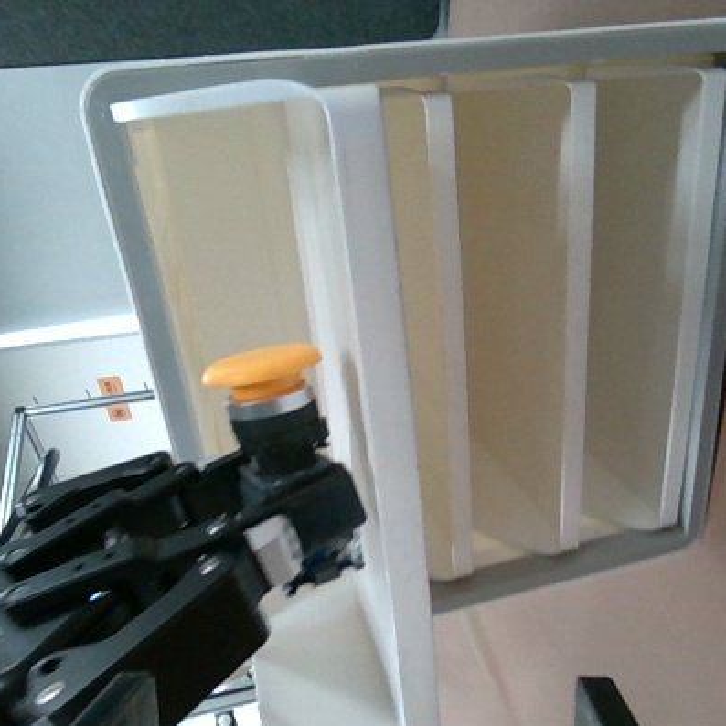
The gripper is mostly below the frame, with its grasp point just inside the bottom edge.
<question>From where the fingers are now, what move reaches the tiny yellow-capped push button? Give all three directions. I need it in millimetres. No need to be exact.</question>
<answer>39 millimetres to the left, 80 millimetres up and 87 millimetres forward in the gripper frame.</answer>
